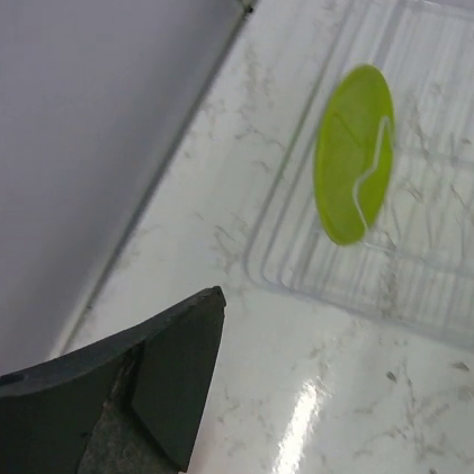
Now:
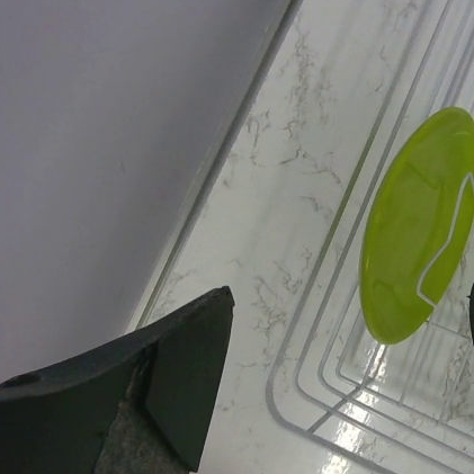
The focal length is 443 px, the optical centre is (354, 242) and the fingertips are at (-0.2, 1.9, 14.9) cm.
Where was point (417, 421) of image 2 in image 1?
[357, 324]
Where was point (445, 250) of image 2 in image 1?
[372, 174]
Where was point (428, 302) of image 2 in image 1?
[361, 217]
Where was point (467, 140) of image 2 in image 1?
[381, 91]
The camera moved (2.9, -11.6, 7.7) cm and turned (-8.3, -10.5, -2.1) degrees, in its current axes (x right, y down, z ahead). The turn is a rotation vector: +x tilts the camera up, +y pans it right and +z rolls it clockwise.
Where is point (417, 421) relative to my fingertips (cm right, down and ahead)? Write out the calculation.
Match in image 1: (357, 324)
Lens distortion: small
With the camera's turn undone = (357, 324) rotated by (8.3, 10.5, 2.1) degrees = (437, 261)
Parallax in y = 261 - 421 = -160 px
Pixels from centre = 261 - 242 = 19 px
Depth = (focal length × move down - pixels from centre × move ahead) / parallax = (443 × (-11.6) - 19 × 7.7) / (-160) = (-5138.8 - 146.3) / (-160) = -5285.1 / (-160) = 33.0 cm
Right of the camera = (x - centre x) × depth / focal length = (417 - 354) × 33.0 / 443 = 4.7 cm
Down from the camera = (y - centre y) × depth / focal length = (421 - 242) × 33.0 / 443 = 13.3 cm
Offset = (right, down, depth) - fingertips = (4.7, 13.3, 33.0) - (-0.2, 1.9, 14.9) = (4.9, 11.4, 18.1) cm
Is that point where the fingertips would close? no
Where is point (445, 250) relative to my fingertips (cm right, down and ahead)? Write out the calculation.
Match in image 1: (372, 174)
Lens distortion: small
With the camera's turn undone = (372, 174) rotated by (8.3, 10.5, 2.1) degrees = (461, 106)
Parallax in y = 106 - 250 = -144 px
Pixels from centre = 106 - 242 = -136 px
Depth = (focal length × move down - pixels from centre × move ahead) / parallax = (443 × (-11.6) - (-136) × 7.7) / (-144) = (-5138.8 - (-1047.2)) / (-144) = -4091.6 / (-144) = 28.4 cm
Right of the camera = (x - centre x) × depth / focal length = (445 - 354) × 28.4 / 443 = 5.8 cm
Down from the camera = (y - centre y) × depth / focal length = (250 - 242) × 28.4 / 443 = 0.5 cm
Offset = (right, down, depth) - fingertips = (5.8, 0.5, 28.4) - (-0.2, 1.9, 14.9) = (6.0, -1.4, 13.5) cm
Is that point where the fingertips would close? no
